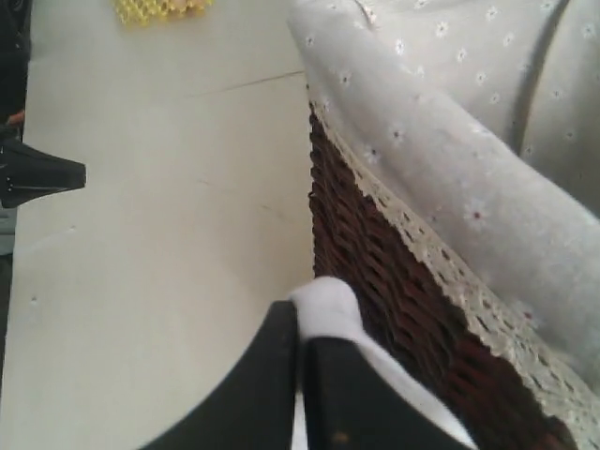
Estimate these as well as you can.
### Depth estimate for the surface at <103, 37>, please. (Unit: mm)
1100 mm

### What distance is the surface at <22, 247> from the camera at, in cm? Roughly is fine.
63 cm

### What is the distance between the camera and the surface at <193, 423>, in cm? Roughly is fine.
7 cm

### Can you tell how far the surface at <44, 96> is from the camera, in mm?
916 mm

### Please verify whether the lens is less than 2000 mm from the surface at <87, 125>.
yes

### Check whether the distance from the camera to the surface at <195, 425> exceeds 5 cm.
yes

